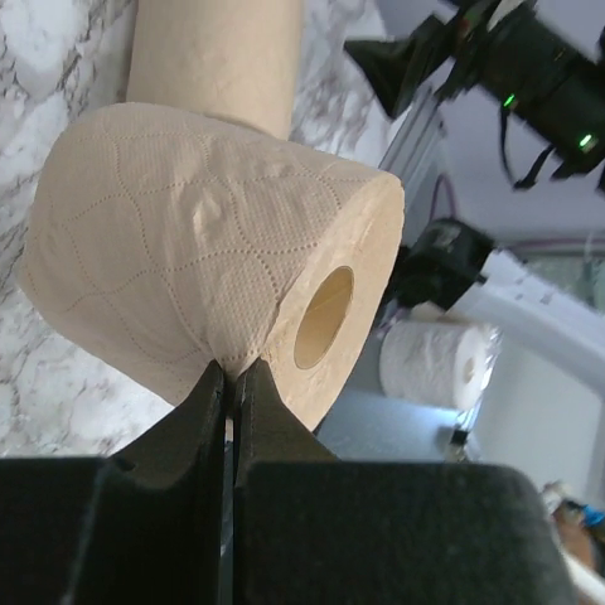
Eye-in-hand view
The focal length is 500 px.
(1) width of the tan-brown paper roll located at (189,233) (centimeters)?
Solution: 8.8 cm
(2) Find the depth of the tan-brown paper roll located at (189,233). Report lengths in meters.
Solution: 0.137 m or so.
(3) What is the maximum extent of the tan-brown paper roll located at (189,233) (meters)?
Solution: 0.135 m, roughly.
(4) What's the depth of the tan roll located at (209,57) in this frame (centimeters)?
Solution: About 29.1 cm from the camera.
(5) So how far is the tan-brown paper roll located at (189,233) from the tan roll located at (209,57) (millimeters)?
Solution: It comes to 201 mm.
